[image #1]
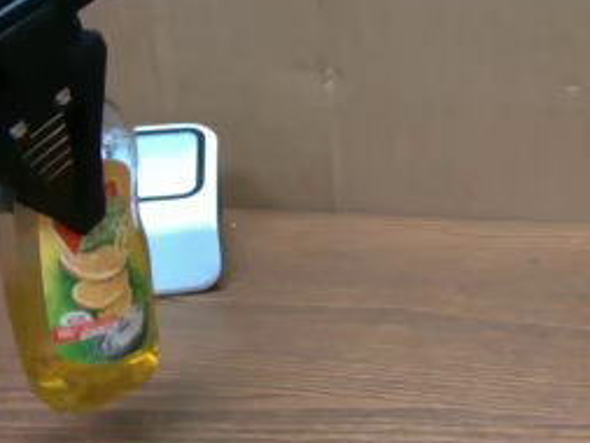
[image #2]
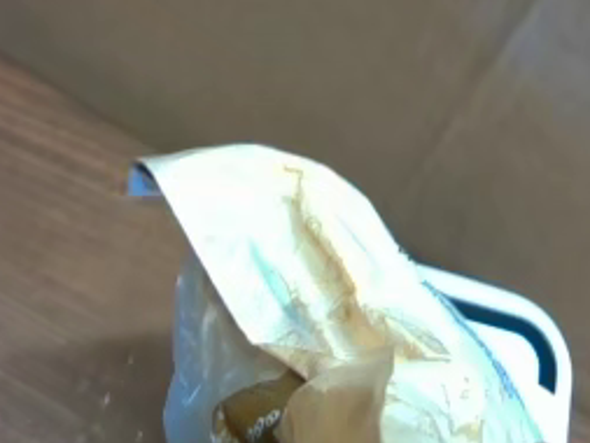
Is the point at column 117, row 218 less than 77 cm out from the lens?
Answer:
yes
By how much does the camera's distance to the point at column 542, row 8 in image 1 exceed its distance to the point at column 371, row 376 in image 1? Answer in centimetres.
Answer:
10.8 cm
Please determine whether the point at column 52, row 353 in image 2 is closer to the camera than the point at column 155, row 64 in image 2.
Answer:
yes
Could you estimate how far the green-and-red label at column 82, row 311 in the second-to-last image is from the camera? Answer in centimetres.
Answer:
33.8 cm
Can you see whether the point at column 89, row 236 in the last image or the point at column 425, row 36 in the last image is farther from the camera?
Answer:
the point at column 89, row 236 in the last image
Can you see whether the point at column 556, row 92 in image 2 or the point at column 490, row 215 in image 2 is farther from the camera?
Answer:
the point at column 490, row 215 in image 2
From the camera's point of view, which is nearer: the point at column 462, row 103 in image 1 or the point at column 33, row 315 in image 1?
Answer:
the point at column 33, row 315 in image 1
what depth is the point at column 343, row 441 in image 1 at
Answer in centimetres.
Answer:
38.6 cm
